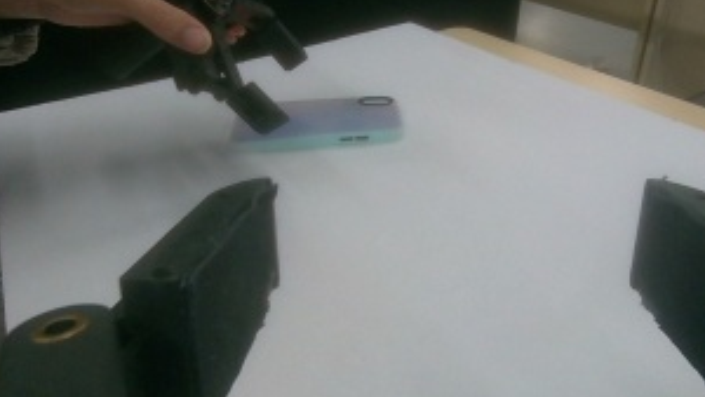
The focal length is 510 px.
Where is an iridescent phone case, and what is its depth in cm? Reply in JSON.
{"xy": [325, 123], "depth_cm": 44.9}
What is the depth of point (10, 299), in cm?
28.1
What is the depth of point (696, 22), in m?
1.560
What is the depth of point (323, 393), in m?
0.231
